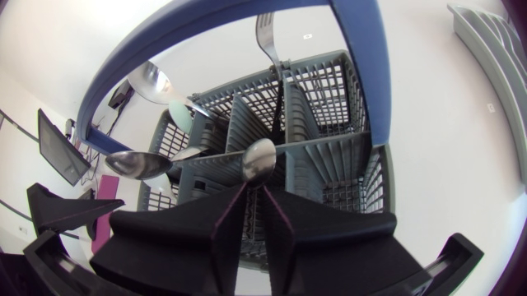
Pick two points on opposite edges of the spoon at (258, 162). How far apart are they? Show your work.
True span: about 2.0 cm
Edge pixels: (241, 162), (276, 162)
Apparent span = 276 - 241 = 35 px
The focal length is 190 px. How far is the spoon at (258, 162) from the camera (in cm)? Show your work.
Depth = focal length * true span / apparent span = 190 * 2.0 / 35 = 10.9 cm
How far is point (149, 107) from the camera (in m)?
0.554
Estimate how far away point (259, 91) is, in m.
0.166
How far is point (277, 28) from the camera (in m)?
0.396
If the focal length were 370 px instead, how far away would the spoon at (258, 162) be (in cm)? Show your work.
Depth = focal length * true span / apparent span = 370 * 2.0 / 35 = 21.1 cm
